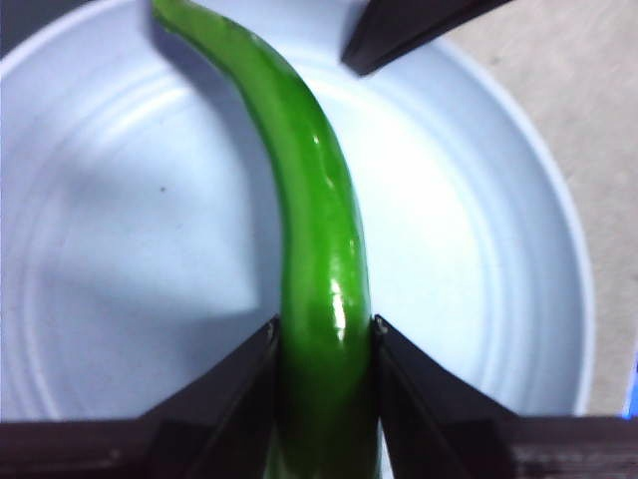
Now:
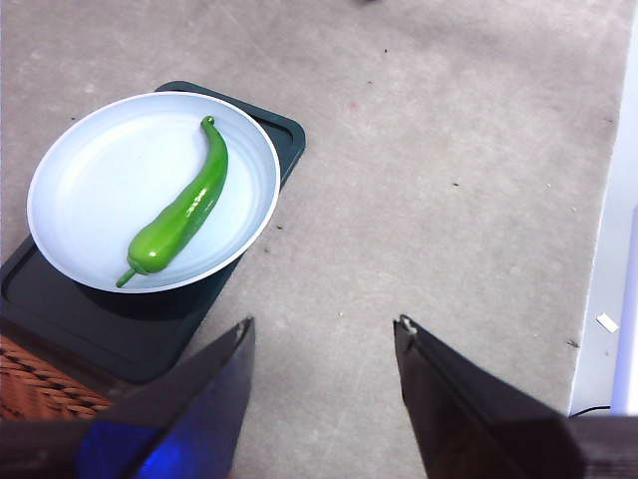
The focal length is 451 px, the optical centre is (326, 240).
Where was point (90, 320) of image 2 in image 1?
out of view
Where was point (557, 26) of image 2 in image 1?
out of view
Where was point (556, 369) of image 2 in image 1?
[619, 313]
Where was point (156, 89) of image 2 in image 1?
out of view
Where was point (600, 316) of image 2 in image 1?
out of view
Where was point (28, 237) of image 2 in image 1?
out of view
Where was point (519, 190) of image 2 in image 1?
[578, 72]
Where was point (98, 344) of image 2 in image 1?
out of view
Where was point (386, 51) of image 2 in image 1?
out of view
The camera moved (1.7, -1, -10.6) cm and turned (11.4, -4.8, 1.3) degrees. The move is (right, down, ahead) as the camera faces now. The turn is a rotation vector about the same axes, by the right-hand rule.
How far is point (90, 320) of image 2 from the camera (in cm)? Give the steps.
Match in image 1: out of view, so can't triangulate
Depth ≈ 34.4 cm
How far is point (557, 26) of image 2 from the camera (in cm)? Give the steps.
Match in image 1: out of view, so can't triangulate
Depth ≈ 52.6 cm
